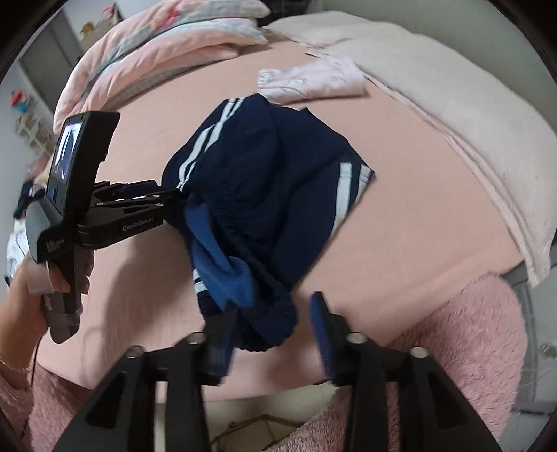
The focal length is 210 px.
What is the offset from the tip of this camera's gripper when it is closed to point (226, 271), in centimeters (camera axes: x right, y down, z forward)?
(-3.3, -1.7, 0.2)

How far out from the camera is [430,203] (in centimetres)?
16.9

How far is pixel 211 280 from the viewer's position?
134 mm

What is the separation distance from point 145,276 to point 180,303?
56 millimetres

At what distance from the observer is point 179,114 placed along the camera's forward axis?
313 mm

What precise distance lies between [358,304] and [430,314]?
2.55 inches

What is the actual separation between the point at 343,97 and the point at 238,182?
0.231 metres

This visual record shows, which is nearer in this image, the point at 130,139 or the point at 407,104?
the point at 407,104

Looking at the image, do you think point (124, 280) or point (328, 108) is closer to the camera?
point (124, 280)

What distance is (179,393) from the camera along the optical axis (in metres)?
0.047

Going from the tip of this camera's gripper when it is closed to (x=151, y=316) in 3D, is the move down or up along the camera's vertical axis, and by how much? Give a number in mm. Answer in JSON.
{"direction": "down", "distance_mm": 37}

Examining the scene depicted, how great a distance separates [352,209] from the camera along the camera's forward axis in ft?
0.591

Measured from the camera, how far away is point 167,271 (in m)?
0.187

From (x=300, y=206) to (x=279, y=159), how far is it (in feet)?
0.151

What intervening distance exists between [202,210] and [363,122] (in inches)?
8.71

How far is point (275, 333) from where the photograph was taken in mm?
128

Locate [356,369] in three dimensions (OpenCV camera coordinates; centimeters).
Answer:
(2.8, 4.6, 6.3)

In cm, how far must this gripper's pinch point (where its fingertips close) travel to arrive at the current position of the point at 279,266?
3.5

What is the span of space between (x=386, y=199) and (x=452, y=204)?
0.081 m

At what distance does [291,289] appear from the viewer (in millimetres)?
159

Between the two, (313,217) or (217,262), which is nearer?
(217,262)

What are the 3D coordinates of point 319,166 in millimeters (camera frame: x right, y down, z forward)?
(38, -67, 182)

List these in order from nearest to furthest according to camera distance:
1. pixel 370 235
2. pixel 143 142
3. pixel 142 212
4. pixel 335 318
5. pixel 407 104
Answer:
pixel 335 318 → pixel 142 212 → pixel 370 235 → pixel 407 104 → pixel 143 142

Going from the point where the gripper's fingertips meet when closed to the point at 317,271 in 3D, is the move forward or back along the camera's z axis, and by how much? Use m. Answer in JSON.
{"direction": "forward", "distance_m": 0.035}

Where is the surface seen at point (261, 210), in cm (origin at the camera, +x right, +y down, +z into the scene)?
(-1.2, -2.3, 16.2)

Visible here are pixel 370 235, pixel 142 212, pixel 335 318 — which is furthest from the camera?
pixel 370 235

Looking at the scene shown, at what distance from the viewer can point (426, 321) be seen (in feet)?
0.428
